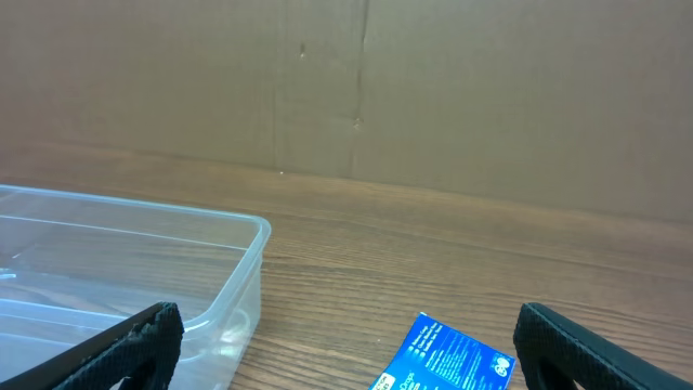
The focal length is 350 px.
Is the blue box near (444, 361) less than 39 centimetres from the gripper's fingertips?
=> Yep.
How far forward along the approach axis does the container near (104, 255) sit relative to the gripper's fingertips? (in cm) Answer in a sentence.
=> Projected onto the approach axis, the distance from the fingertips to the container near (104, 255) comes to 22.6 centimetres.
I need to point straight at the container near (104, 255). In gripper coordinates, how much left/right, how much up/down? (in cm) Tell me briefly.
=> Go 24.7 centimetres to the left and 13.5 centimetres down.
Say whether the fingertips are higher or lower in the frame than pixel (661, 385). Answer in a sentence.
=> The fingertips are higher in the frame.
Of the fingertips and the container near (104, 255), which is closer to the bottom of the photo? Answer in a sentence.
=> The fingertips are nearer the bottom of the photo than the container near (104, 255).
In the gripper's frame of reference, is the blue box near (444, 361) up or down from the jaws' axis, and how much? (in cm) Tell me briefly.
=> You'd move 15.5 centimetres down.
